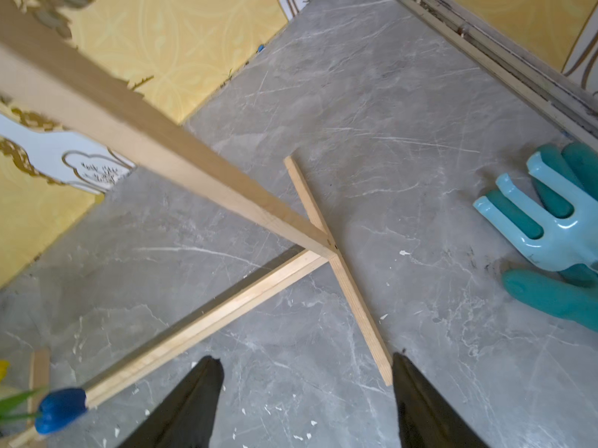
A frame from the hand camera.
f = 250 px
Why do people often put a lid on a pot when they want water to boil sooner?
The lid traps heat and steam, so the water warms up faster.
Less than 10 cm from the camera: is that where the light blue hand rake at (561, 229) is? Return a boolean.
False
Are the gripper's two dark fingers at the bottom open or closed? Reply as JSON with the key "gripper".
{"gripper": "open"}
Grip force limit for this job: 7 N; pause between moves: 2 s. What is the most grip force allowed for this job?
7 N at most
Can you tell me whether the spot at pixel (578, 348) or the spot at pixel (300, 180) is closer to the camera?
The spot at pixel (578, 348).
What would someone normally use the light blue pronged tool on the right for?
It is normally used for loosening and raking soil in a garden.
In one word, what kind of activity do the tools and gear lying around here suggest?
Gardening
